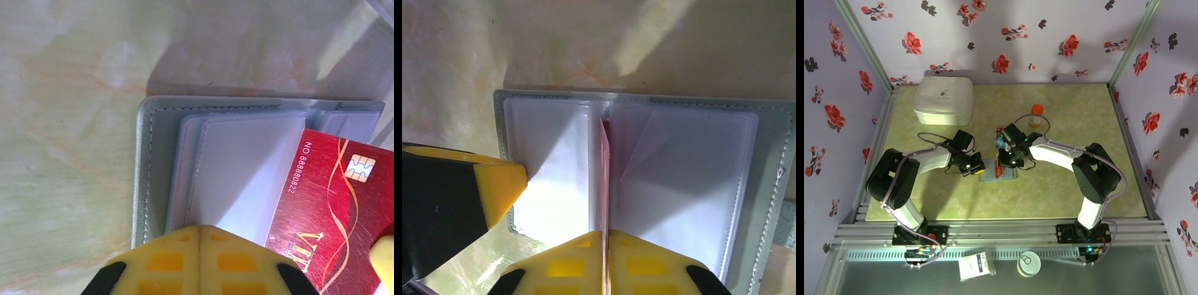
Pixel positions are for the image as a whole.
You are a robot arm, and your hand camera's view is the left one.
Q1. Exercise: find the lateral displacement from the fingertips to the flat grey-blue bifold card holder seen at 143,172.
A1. Left: 18 mm.

